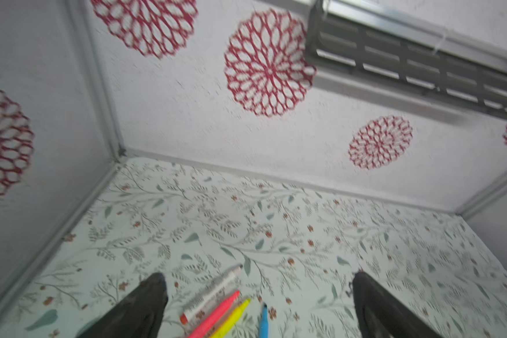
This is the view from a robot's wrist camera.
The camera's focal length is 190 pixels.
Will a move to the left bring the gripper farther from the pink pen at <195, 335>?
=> no
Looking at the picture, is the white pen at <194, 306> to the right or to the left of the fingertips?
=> left
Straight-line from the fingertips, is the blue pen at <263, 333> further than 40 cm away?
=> no
